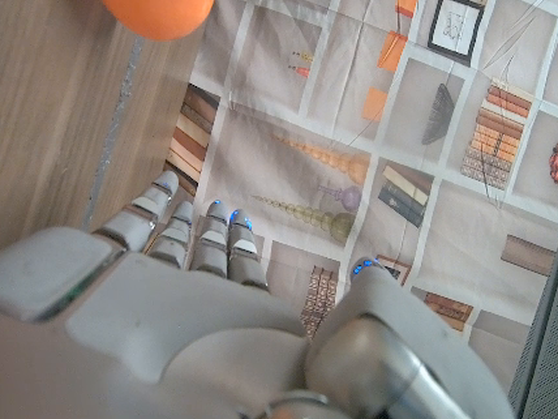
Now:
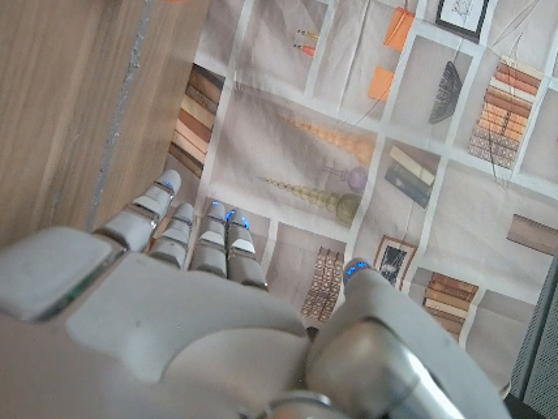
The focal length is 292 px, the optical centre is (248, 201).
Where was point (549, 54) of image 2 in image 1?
[539, 77]
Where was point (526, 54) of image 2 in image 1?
[516, 77]
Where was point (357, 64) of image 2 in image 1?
[351, 85]
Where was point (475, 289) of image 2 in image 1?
[469, 309]
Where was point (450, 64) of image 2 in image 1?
[442, 86]
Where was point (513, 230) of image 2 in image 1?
[507, 250]
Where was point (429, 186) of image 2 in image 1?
[423, 205]
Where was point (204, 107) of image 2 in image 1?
[198, 126]
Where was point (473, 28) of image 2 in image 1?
[465, 51]
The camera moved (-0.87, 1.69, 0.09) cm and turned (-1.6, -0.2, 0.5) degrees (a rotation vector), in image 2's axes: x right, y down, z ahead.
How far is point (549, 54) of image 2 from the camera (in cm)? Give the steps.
Match in image 1: (539, 77)
Lens distortion: small, but non-square pixels can throw off triangulation
Depth: about 56.8 cm
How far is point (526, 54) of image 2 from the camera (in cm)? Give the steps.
Match in image 1: (516, 77)
Lens distortion: small, but non-square pixels can throw off triangulation
Depth: about 56.3 cm
